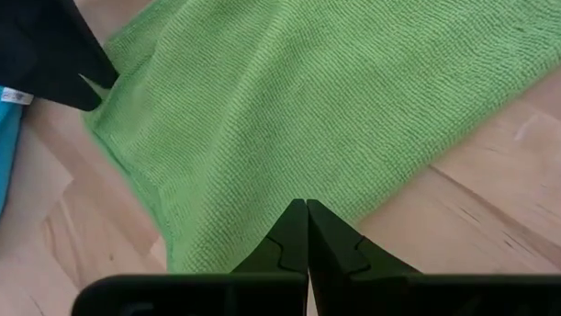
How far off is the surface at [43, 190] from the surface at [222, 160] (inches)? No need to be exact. Roughly 6 inches in a straight line.
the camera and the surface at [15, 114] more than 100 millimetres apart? Yes
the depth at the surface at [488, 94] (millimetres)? Looks like 137 millimetres.
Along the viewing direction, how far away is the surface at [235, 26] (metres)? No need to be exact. Somewhere near 0.18 metres.
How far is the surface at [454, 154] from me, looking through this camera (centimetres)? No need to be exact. That's 14 centimetres.
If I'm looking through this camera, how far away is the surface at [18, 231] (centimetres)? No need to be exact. 21 centimetres, roughly.
